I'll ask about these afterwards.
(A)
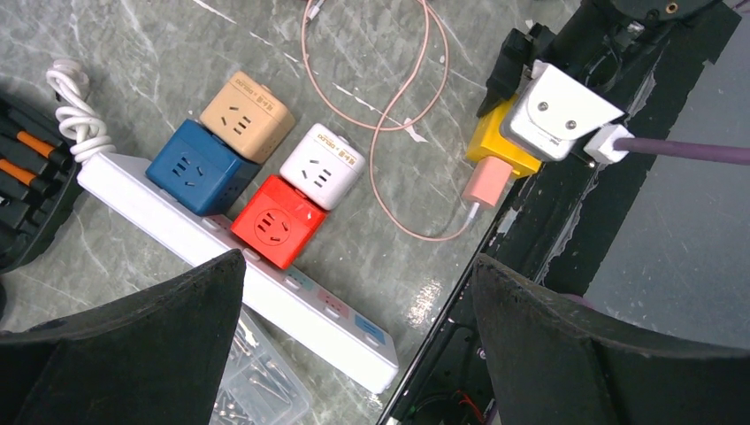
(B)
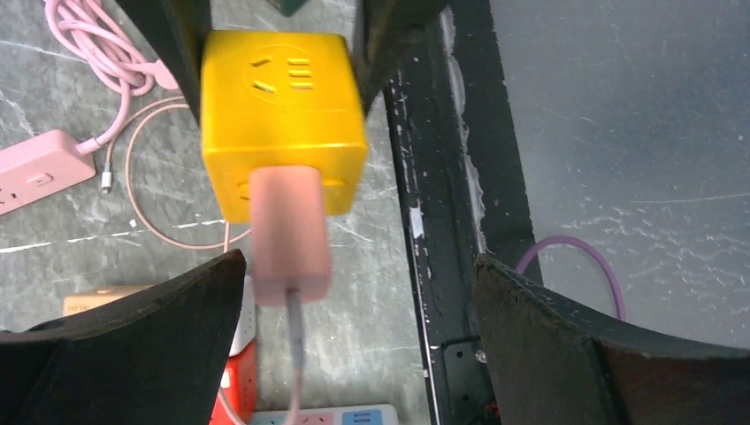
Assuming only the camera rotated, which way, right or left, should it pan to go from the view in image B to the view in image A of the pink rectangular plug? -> Left.
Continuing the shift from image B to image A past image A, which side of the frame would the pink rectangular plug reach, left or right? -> Right.
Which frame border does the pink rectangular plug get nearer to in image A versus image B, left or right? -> Right.
